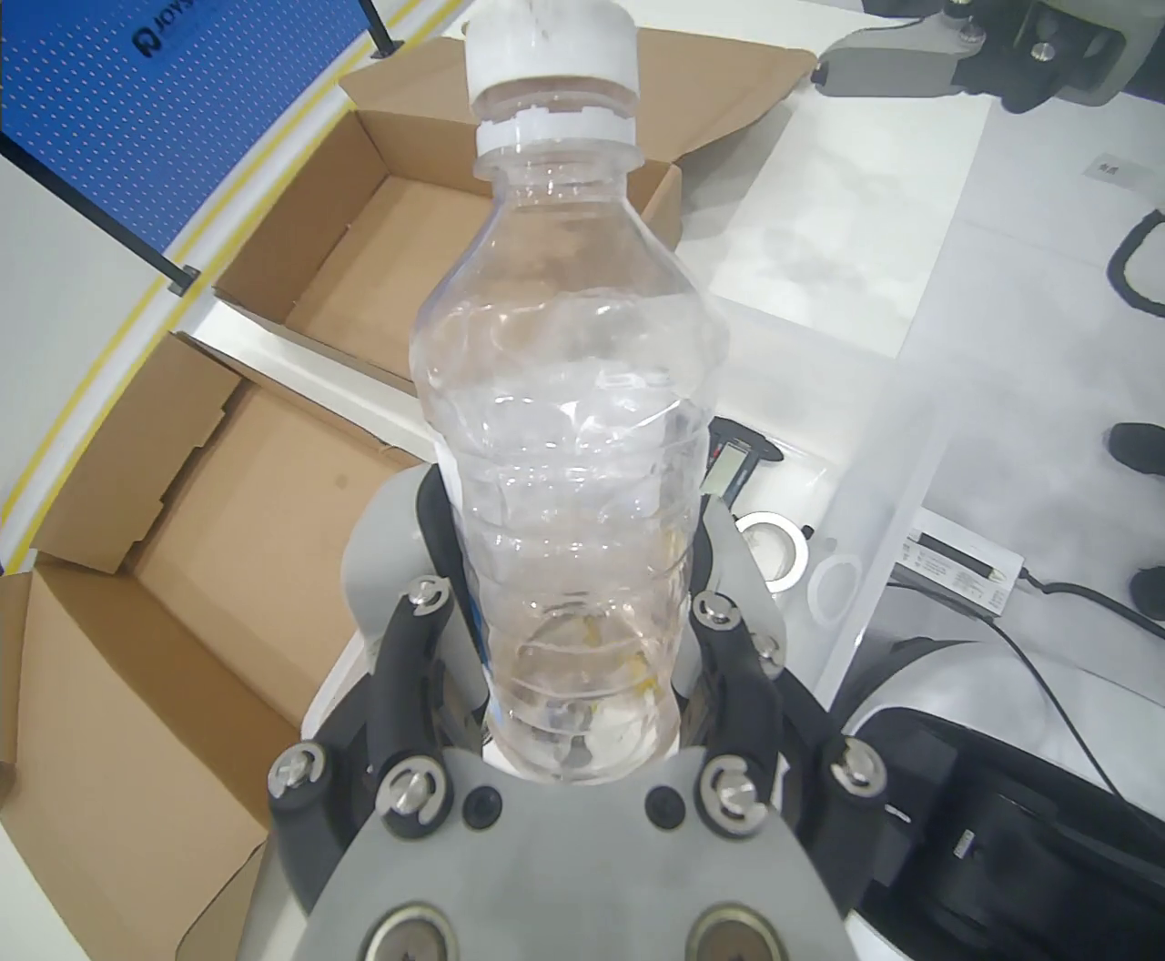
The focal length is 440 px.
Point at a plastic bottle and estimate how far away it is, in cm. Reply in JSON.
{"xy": [564, 410], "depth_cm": 8.0}
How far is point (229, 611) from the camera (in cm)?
33.3
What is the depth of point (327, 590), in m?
0.323
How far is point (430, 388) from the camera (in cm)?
8.4
